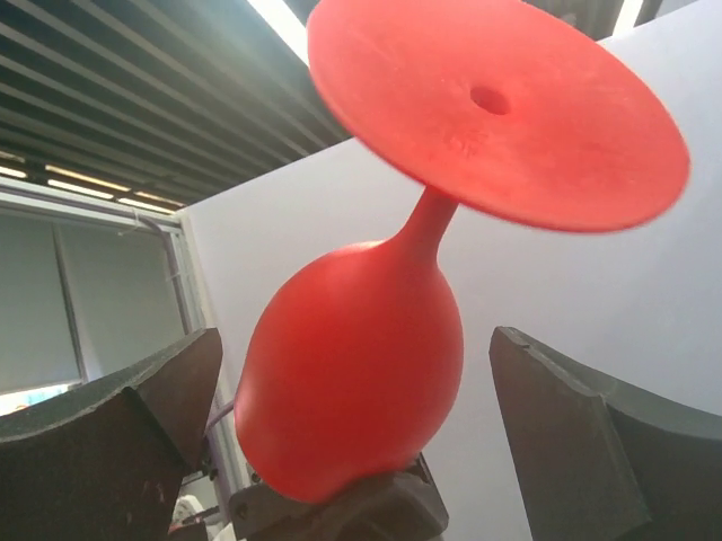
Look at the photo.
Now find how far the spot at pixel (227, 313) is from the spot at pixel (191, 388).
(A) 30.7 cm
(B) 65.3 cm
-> B
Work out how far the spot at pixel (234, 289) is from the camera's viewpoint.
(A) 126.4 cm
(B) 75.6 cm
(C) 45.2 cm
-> B
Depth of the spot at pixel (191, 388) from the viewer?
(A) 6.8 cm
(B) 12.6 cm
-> B
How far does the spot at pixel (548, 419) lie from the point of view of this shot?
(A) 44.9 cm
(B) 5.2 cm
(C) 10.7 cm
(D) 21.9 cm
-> C
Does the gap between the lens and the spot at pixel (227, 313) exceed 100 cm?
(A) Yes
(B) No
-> B
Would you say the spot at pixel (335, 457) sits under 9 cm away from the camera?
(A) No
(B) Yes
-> A
